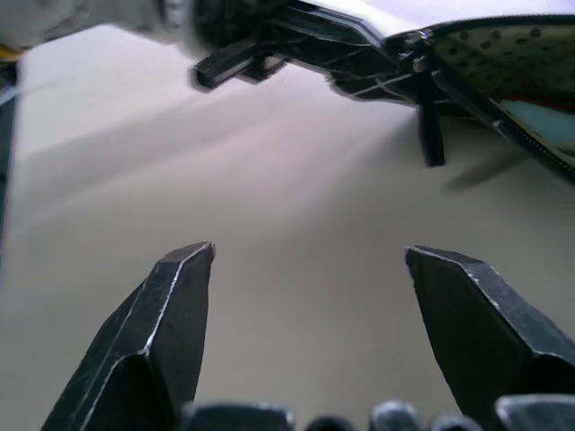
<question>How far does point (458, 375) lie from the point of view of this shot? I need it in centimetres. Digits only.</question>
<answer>7.5</answer>
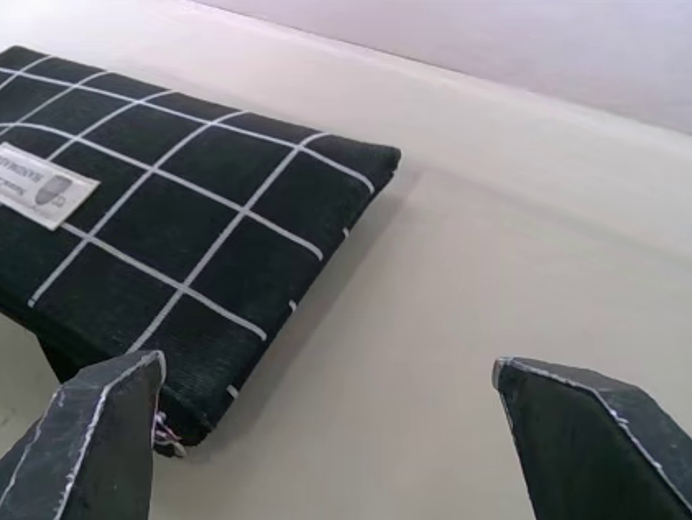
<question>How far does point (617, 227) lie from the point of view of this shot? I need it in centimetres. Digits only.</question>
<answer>22.3</answer>
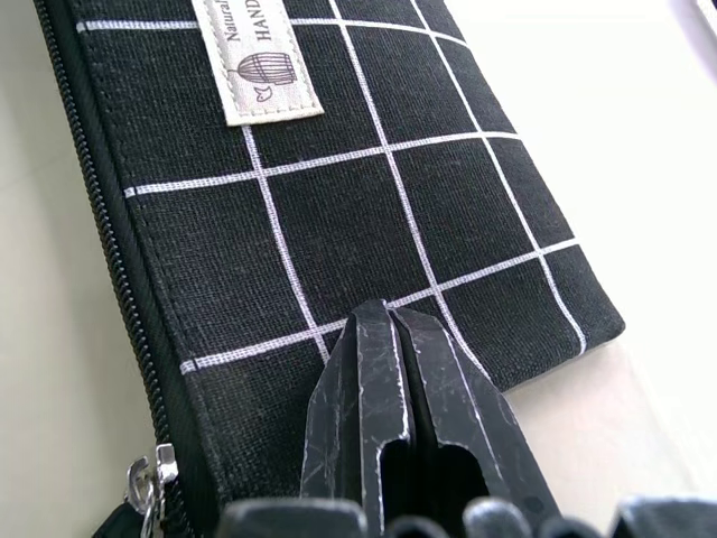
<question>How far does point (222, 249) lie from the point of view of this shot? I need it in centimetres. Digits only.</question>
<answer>9.6</answer>
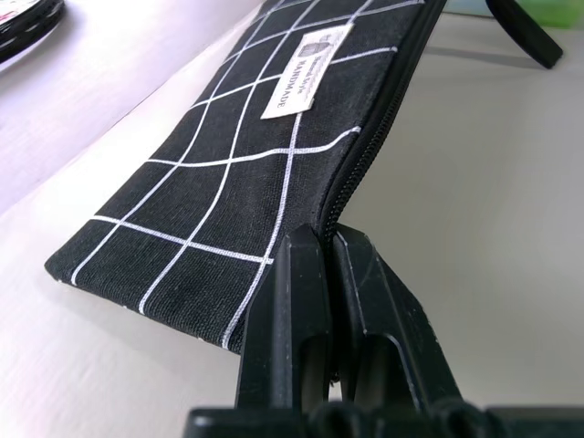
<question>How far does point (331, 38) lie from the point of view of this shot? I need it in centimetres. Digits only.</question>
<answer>15.9</answer>
